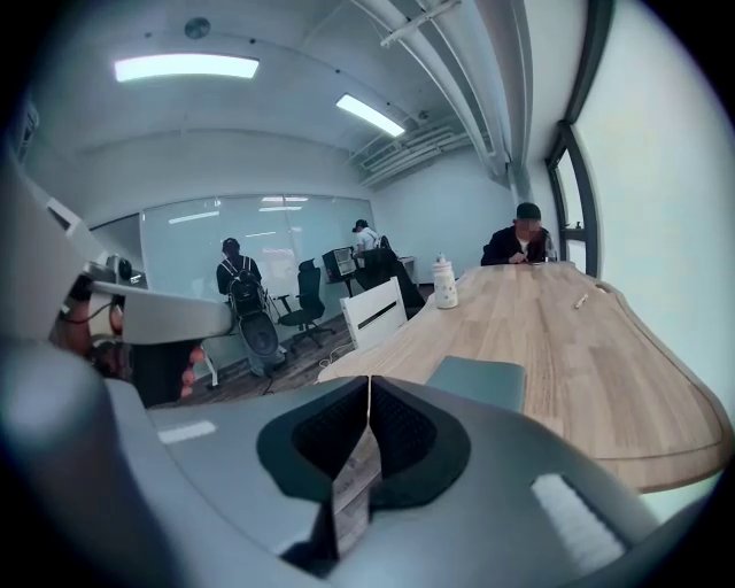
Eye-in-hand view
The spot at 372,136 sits 8.7 feet from the camera.
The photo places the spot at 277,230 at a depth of 8.2 feet.
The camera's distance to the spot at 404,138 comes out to 8.5 feet.
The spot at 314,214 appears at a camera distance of 9.8 feet.
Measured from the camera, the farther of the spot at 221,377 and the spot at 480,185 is the spot at 480,185.
